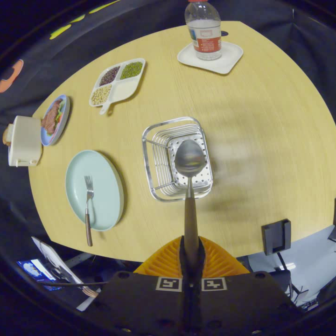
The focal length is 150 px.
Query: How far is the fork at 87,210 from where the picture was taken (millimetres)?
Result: 323mm
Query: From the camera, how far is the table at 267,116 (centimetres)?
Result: 21cm
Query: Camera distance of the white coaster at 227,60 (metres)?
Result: 0.23m
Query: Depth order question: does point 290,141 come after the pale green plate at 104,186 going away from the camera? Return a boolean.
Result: false
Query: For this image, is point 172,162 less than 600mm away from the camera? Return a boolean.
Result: true
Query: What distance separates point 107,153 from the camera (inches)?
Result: 13in
